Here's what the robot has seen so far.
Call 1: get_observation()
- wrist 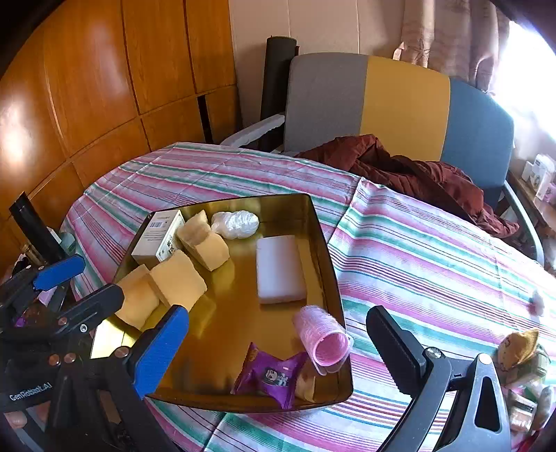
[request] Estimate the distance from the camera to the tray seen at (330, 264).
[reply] Its depth is about 21.7 centimetres.
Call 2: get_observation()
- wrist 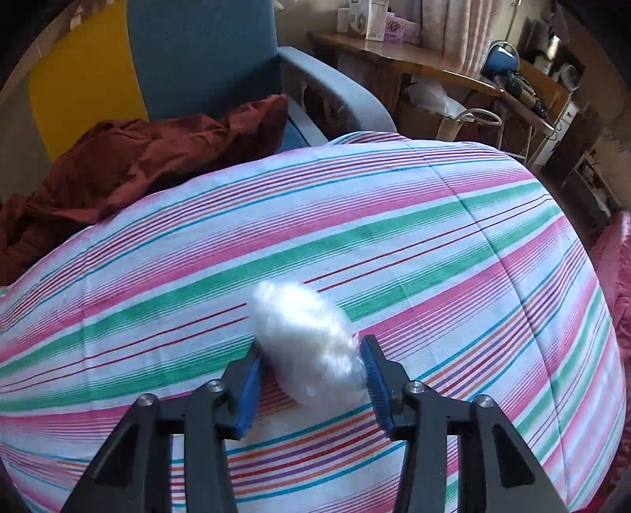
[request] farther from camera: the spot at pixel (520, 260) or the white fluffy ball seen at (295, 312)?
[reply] The spot at pixel (520, 260), I'd say.
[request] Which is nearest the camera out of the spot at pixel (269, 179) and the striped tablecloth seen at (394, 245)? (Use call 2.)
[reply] The striped tablecloth seen at (394, 245) is nearer.
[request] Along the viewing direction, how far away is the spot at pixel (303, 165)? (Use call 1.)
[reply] The camera is 49.3 centimetres from the spot at pixel (303, 165).
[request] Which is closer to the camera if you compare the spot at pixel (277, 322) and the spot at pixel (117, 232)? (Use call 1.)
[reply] The spot at pixel (277, 322) is nearer.
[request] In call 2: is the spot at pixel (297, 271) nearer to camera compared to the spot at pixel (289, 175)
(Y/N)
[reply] Y
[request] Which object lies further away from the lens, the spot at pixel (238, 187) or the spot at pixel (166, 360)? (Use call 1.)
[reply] My answer is the spot at pixel (238, 187).
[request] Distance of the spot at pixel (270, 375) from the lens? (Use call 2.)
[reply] 12.1 centimetres.
